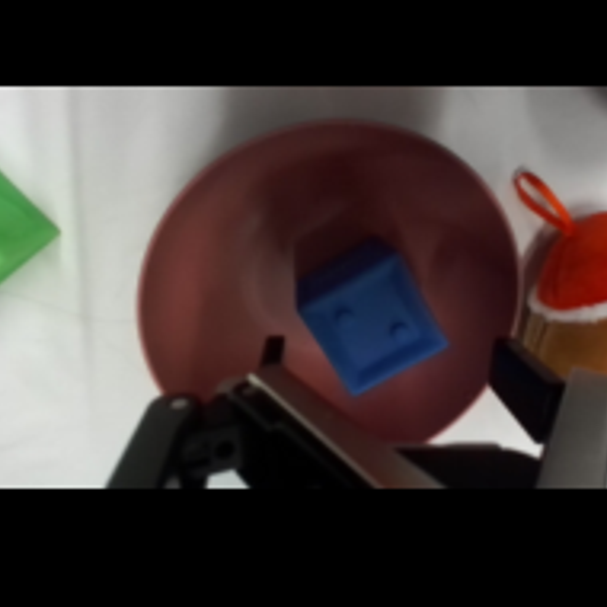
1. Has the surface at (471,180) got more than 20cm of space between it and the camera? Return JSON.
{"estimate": false}
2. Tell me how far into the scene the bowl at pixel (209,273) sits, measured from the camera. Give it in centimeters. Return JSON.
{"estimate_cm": 21.1}
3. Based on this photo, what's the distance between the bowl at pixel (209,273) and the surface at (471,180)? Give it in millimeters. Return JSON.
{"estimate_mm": 136}
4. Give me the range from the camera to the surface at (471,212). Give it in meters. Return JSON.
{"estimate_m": 0.174}
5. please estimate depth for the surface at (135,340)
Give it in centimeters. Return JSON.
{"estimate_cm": 23.7}
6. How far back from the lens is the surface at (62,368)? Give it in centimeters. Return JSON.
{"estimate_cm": 24.0}
